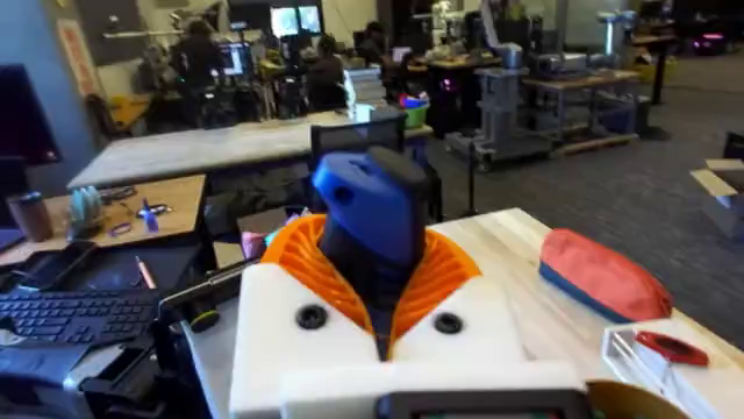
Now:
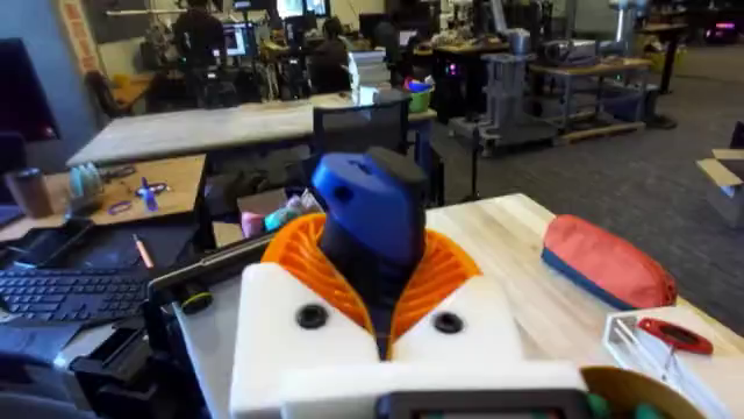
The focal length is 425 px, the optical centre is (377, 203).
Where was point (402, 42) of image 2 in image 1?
[396, 58]
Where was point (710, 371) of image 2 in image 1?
[708, 384]
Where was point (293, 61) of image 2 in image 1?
[289, 79]
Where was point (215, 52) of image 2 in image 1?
[213, 73]
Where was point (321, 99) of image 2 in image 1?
[318, 117]
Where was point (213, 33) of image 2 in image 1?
[210, 53]
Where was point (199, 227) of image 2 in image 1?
[201, 246]
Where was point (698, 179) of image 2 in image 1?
[693, 190]
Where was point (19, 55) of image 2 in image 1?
[20, 80]
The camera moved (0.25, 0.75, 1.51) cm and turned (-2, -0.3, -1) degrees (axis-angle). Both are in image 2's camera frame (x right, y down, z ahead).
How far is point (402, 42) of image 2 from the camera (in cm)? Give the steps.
Same point in image 1: (396, 58)
Lens distortion: small
With the camera's turn undone = (396, 58) rotated by (2, 0.3, 1) degrees = (401, 42)
Parallax in x = 401 − 402 = -1 px, too small to triangulate
Depth ≈ 468.3 cm
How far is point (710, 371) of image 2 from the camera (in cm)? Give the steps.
Same point in image 1: (708, 384)
Lens distortion: small
With the camera's turn undone = (708, 384) rotated by (2, 0.3, 1) degrees = (704, 373)
Parallax in x = 704 − 710 = -6 px, too small to triangulate
Depth ≈ 48.8 cm
